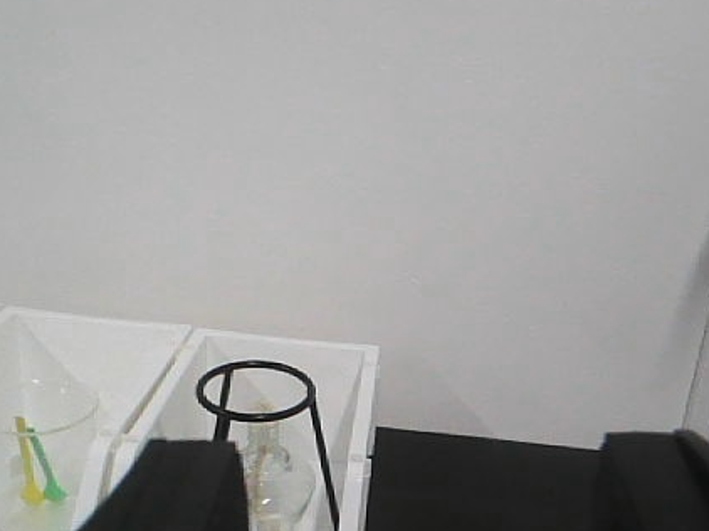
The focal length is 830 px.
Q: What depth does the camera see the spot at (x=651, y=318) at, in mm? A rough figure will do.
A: 724
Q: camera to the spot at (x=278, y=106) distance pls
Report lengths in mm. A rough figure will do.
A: 696
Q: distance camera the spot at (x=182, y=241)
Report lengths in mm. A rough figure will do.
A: 745
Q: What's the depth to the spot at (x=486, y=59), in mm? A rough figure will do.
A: 665
